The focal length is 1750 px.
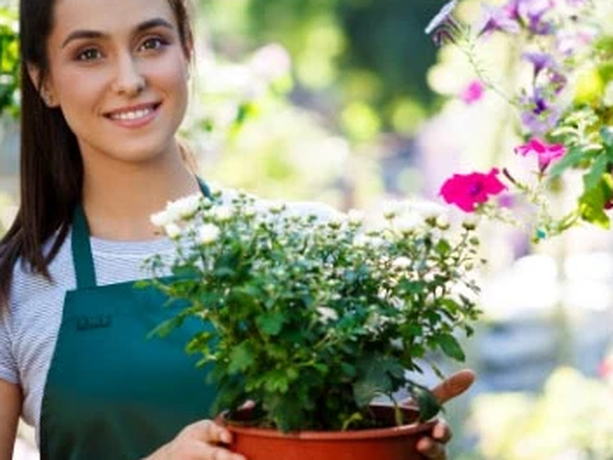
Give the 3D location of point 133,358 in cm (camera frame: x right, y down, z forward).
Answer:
(-22, 16, 219)

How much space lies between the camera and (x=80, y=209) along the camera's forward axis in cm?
235

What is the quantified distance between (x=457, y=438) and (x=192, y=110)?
15.9 feet

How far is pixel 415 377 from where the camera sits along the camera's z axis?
2.17 m

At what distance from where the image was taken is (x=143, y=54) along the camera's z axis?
7.15 ft

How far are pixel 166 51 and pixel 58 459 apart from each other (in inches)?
21.0

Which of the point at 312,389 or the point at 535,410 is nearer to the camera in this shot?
the point at 312,389

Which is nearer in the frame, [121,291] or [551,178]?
[551,178]

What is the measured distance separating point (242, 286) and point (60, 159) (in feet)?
2.24

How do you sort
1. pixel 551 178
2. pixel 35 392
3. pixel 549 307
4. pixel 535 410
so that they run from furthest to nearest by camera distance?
1. pixel 549 307
2. pixel 535 410
3. pixel 35 392
4. pixel 551 178

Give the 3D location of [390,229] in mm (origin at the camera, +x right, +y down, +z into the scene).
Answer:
(89, -1, 1846)

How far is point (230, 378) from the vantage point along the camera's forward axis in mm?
1840

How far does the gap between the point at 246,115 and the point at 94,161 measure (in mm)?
1762

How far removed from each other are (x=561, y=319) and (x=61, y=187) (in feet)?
18.0

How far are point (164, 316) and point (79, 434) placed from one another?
0.18 m

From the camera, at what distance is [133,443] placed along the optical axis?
219 centimetres

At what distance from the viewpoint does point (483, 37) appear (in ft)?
5.92

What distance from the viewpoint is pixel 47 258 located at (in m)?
2.30

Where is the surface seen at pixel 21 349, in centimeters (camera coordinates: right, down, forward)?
(-36, 15, 223)

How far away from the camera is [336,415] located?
184cm

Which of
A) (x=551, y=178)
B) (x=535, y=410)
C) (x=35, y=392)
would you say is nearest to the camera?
(x=551, y=178)

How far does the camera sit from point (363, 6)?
18922 mm

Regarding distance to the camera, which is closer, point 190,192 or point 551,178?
point 551,178
